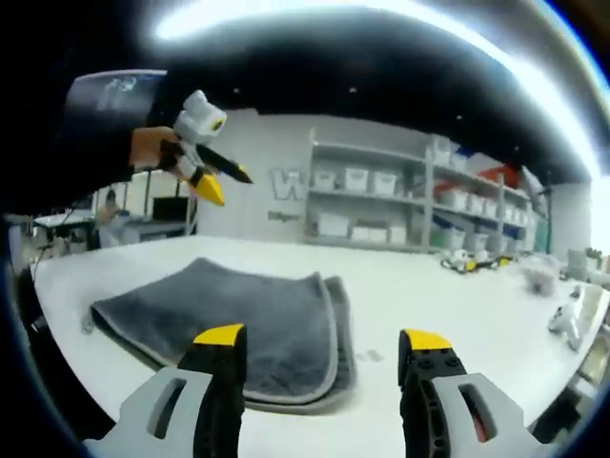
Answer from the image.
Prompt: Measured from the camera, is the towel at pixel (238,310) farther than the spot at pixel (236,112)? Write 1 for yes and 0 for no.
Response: 0

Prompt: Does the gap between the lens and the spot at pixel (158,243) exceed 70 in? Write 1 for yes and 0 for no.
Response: 0

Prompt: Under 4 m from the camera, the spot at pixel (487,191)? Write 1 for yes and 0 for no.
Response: 1

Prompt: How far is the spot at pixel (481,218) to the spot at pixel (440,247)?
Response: 1318 mm or so.

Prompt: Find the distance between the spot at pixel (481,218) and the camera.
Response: About 2728 mm.

